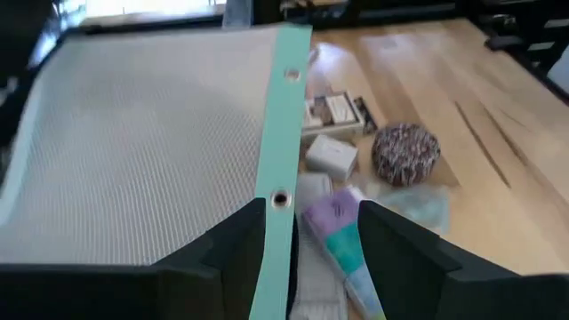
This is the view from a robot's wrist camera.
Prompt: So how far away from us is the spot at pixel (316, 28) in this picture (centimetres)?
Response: 53.1 centimetres.

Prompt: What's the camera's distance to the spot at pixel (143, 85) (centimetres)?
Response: Depth: 25.0 centimetres.

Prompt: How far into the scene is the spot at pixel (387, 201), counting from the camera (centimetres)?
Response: Looks like 28.2 centimetres.

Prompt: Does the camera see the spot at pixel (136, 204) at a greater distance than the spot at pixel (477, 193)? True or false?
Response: false

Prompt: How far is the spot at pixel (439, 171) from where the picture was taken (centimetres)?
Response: Somewhere near 31.0 centimetres.

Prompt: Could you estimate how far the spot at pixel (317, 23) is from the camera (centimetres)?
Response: Roughly 52.6 centimetres.

